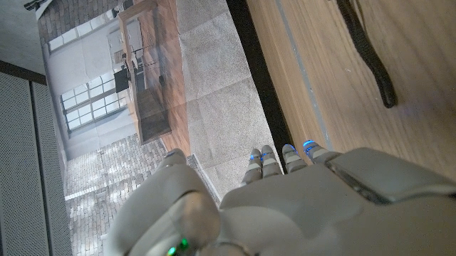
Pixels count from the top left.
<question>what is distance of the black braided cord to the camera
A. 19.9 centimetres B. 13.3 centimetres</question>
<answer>B. 13.3 centimetres</answer>
